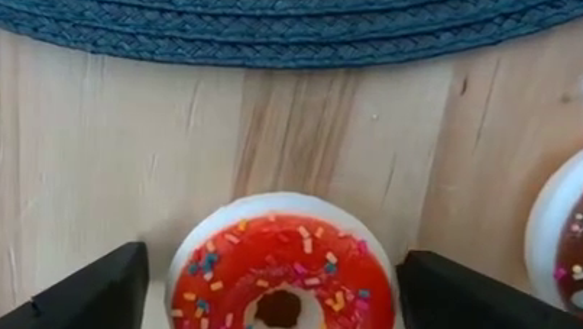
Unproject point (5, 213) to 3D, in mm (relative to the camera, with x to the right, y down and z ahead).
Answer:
(-65, 11, 98)

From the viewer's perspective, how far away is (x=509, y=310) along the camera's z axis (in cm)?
7.7

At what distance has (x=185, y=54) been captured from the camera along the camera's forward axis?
9.3 centimetres

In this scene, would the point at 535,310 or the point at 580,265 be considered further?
the point at 580,265

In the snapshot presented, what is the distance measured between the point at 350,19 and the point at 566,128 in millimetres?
54

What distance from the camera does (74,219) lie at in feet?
0.328

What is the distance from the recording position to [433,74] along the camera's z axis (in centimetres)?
10.3

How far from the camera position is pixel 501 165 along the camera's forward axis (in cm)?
11.0

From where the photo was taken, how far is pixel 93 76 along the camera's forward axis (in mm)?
94

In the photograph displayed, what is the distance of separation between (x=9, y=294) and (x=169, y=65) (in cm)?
6.6

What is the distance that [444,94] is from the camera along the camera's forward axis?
10.5 cm

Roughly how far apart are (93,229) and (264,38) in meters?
0.056

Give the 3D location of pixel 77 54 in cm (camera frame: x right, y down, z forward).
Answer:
(-4.4, -2.3, 9.3)

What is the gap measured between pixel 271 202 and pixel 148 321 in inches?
1.76

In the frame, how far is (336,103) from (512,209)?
0.157 feet

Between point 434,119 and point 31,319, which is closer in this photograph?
point 31,319

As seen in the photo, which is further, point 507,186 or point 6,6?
point 507,186

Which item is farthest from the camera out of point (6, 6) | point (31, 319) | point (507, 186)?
point (507, 186)

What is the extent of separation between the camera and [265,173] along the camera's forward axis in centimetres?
10.3

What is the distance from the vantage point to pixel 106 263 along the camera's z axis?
0.281ft

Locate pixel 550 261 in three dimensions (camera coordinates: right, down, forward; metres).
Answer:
(0.052, 0.020, 0.102)

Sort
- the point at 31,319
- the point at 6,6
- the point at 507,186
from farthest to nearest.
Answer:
the point at 507,186 → the point at 6,6 → the point at 31,319

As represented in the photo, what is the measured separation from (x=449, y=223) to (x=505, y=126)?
0.024 meters
